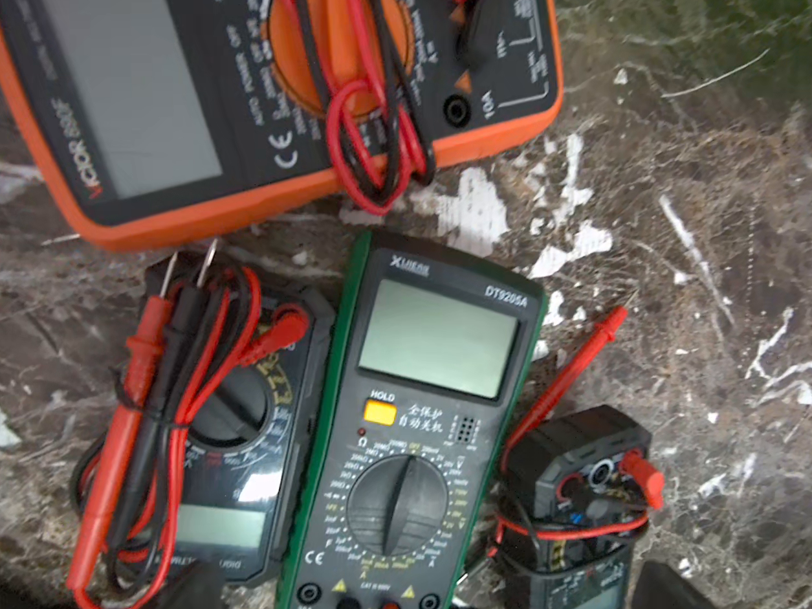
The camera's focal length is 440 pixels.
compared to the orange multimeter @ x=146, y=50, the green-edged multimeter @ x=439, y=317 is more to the right in this shot.
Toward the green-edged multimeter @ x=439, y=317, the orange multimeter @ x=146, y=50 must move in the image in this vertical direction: down.
